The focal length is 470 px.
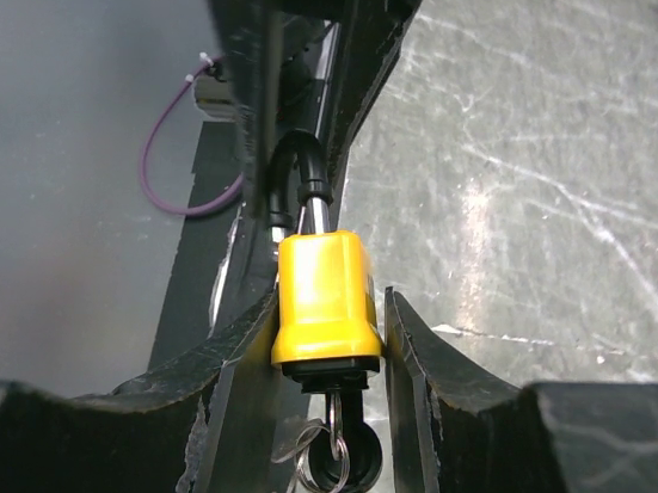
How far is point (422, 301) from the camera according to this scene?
17.48 inches

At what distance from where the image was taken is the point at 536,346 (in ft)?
1.375

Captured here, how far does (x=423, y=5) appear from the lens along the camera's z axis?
56.1 centimetres

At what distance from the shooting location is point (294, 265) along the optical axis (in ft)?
0.406

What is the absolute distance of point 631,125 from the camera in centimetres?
47.9

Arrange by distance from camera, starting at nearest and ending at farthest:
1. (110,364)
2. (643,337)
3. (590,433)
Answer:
1. (590,433)
2. (643,337)
3. (110,364)

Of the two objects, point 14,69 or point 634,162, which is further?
point 14,69

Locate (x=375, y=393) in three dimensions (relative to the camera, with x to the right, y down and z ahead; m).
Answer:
(0.042, 0.132, 0.422)

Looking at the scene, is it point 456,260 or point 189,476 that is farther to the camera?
point 456,260

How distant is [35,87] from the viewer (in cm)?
57.5

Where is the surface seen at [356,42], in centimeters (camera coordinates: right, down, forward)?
(0.7, -5.4, 12.4)

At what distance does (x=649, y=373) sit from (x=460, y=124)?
0.300 meters

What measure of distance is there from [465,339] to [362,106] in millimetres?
338

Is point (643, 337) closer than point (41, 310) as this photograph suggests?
Yes

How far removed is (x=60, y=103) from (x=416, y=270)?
1.503 feet

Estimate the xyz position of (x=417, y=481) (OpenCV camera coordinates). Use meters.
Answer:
(0.013, 0.035, 0.070)

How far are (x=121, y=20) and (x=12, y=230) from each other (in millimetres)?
290

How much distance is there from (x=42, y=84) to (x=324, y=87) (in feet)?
1.122

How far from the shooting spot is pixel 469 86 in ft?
1.694

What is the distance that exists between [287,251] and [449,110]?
0.436 meters

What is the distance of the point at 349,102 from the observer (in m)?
0.135

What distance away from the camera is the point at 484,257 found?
17.78 inches

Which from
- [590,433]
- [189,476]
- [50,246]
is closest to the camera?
[590,433]
